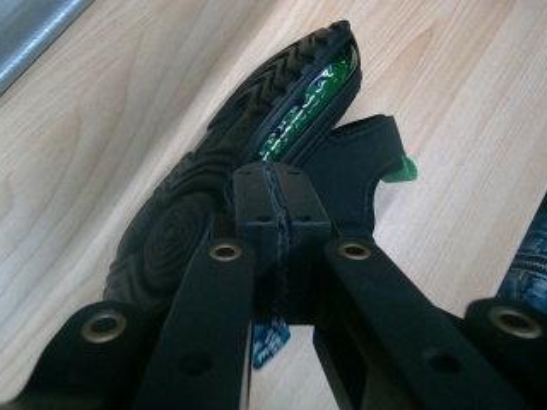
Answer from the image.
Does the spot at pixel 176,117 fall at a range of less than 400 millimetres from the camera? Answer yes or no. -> Yes
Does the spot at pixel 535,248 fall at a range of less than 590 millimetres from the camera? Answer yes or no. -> Yes
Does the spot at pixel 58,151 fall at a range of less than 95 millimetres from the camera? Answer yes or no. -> No
